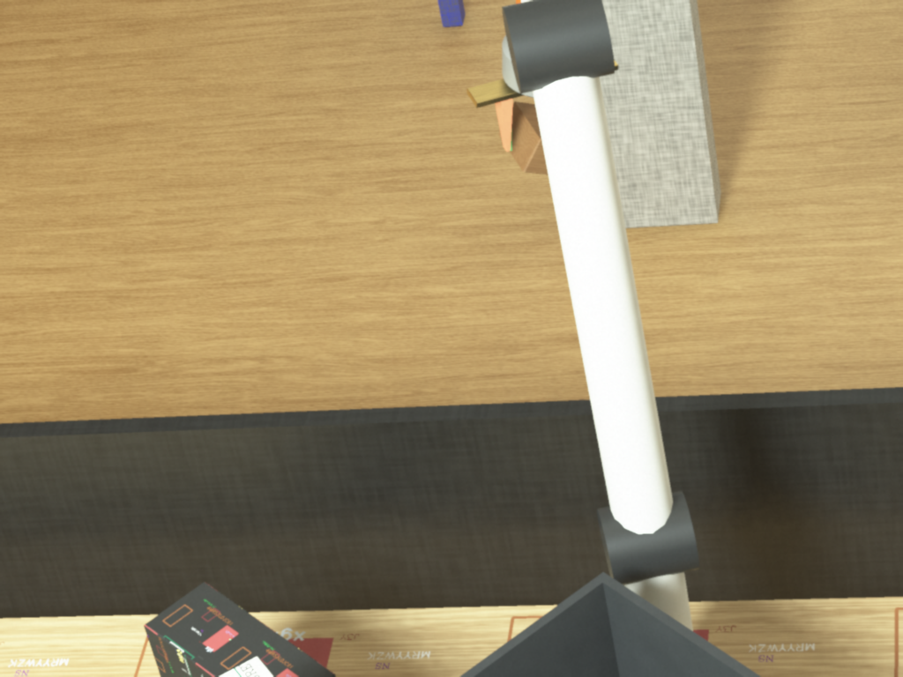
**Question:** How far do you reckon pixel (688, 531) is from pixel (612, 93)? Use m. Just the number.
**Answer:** 1.65

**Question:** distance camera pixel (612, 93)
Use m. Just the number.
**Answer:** 3.59

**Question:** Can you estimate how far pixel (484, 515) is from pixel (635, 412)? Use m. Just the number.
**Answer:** 0.39

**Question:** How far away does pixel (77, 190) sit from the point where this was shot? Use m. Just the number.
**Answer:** 4.05

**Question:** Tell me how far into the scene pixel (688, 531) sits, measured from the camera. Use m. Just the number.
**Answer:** 2.01

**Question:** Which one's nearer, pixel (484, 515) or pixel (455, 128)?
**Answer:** pixel (484, 515)

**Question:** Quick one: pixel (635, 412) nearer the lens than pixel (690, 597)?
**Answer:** Yes

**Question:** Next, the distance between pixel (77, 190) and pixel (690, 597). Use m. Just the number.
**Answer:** 1.93

